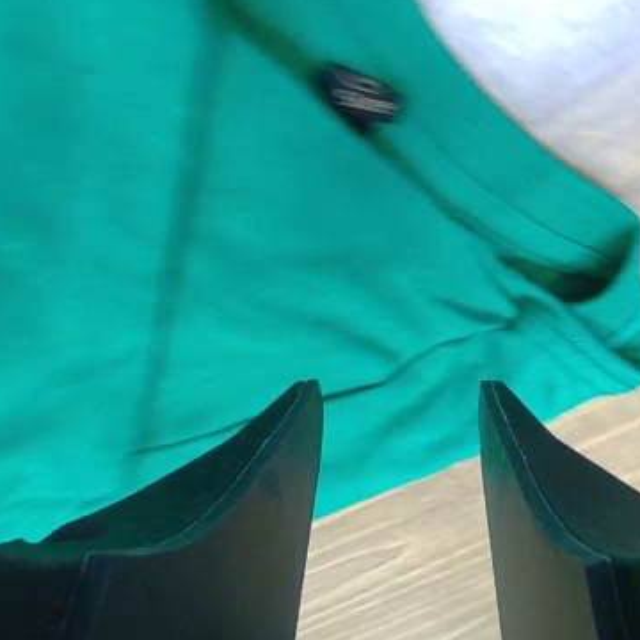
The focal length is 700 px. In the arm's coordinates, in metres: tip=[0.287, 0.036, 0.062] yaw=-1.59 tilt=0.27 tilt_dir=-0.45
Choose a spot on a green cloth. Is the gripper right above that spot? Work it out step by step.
Green cloth: pixel (123, 226)
Spot straight below the gripper: (382, 276)
Error right in the picture ≈ -0.062 m
Error up in the picture ≈ 0.020 m
Picture right, in the arm's axes = (cos(yaw), sin(yaw)) = (cos(-1.59), sin(-1.59)) = (-0.019, -1.000)
Picture up, in the arm's axes = (-sin(yaw), cos(yaw)) = (1.000, -0.019)
Move = error right × picture right + error up × picture up = -0.062 × (-0.019, -1.000) + 0.020 × (1.000, -0.019) = (0.021, 0.062) m
Goal = tip + move = (0.287, 0.036) + (0.021, 0.062) = (0.308, 0.098) m
Distance to move = √(0.021² + 0.062²) = 0.065 m
Lined up (within 0.02 m)? 0.065 ≥ 0.02, so no
